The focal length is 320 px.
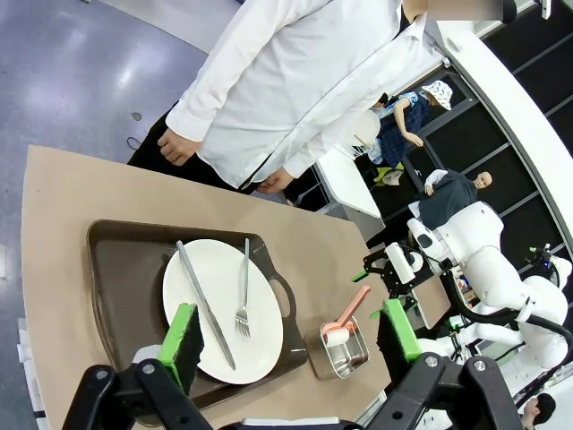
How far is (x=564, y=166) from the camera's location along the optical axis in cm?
311.1

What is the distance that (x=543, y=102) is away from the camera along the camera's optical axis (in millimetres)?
3289

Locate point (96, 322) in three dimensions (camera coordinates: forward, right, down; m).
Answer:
(0.352, -0.241, 0.130)

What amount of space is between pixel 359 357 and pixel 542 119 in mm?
4579

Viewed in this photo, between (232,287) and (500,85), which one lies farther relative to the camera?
(500,85)

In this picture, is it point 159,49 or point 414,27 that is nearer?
point 414,27

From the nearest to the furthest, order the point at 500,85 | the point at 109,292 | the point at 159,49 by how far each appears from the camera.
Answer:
the point at 109,292, the point at 159,49, the point at 500,85

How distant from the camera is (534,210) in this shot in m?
3.470

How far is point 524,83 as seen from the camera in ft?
11.357

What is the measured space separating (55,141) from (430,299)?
247.8cm

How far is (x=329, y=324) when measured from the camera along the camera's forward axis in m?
0.671

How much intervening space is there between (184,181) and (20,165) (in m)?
1.055

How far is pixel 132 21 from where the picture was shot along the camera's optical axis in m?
2.270

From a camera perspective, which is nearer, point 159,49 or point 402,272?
point 402,272

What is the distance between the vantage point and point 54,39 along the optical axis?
1464mm

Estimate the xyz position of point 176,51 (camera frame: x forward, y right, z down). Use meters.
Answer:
(2.608, -1.003, -1.550)

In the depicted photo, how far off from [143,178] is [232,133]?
24.4 centimetres

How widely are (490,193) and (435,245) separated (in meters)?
4.189

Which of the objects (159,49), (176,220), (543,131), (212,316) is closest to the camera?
(212,316)

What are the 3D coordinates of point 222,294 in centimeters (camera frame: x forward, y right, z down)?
(53.9, -10.8, 12.7)

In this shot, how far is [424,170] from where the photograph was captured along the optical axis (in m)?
4.550

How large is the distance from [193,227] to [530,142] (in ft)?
15.186

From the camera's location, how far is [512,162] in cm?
372.3
